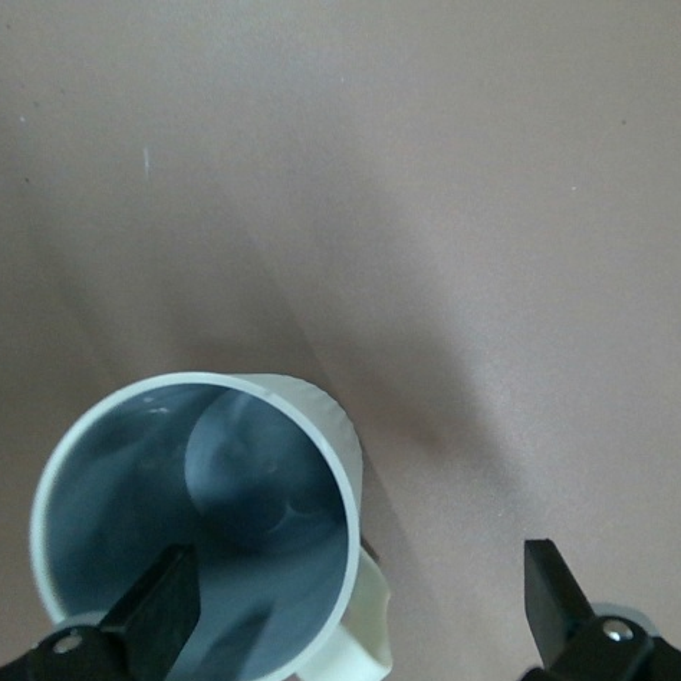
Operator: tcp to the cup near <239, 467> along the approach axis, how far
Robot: Roughly 5.9 centimeters.
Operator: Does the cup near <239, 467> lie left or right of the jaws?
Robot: Left for the cup near <239, 467>.
